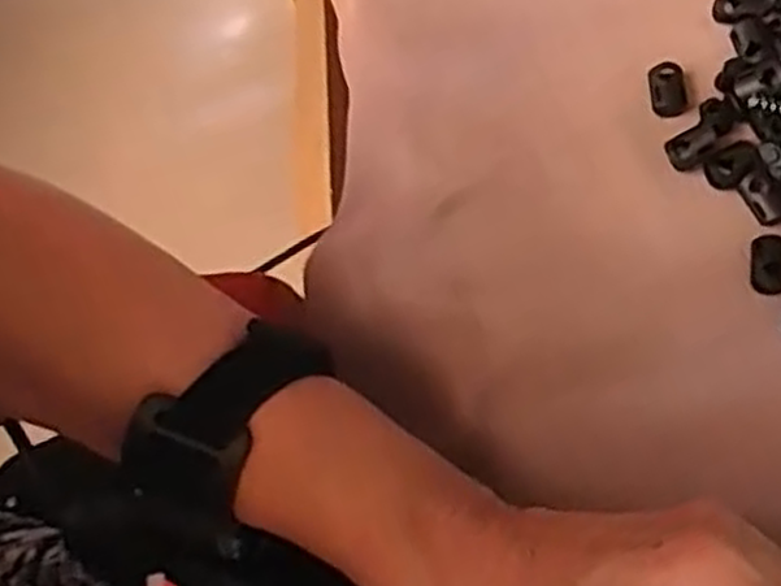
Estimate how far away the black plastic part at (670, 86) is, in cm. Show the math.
Edges: (668, 61), (668, 118)
Physical size ≈ 2.2 cm
Apparent size = 118 - 61 = 57 px
Focal length ≈ 930 px
Depth = focal length · physical size / apparent size = 930 · 2.2 / 57 = 35.9 cm
